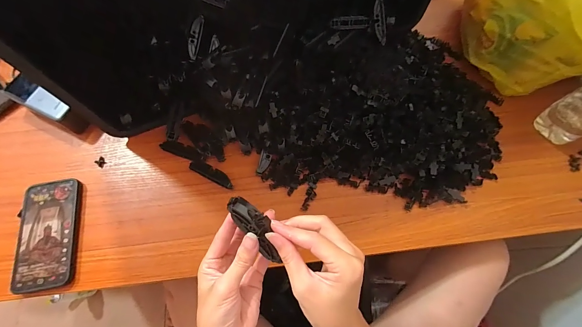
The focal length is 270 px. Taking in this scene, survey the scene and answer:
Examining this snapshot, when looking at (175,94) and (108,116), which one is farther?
(108,116)

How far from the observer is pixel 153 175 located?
0.46 metres

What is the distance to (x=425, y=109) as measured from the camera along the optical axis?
0.42 metres

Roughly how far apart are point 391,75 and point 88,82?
1.674 ft

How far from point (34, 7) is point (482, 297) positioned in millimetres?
789

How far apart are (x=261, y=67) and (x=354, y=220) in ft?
0.98

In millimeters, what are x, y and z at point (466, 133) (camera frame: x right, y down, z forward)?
(286, -49, 446)

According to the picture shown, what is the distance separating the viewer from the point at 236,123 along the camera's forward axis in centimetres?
46.3

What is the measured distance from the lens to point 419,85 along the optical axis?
1.430ft

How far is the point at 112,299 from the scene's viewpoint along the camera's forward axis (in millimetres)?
948

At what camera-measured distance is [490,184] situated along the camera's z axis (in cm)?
43.7

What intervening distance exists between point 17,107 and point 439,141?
0.74m

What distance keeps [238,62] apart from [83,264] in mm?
392

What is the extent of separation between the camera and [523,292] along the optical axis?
664mm

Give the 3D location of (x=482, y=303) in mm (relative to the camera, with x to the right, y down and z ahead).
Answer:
(306, 224, 438)

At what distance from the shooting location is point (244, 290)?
0.891 feet

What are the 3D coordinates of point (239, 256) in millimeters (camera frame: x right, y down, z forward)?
(-47, 86, 253)

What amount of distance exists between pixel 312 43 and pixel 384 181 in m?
0.28

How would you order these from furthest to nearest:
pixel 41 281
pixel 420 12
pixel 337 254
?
pixel 420 12
pixel 41 281
pixel 337 254

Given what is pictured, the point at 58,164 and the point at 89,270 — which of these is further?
the point at 58,164

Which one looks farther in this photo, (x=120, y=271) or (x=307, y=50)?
(x=307, y=50)

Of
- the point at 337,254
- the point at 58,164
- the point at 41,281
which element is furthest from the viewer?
the point at 58,164

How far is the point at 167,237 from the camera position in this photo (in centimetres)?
41.7
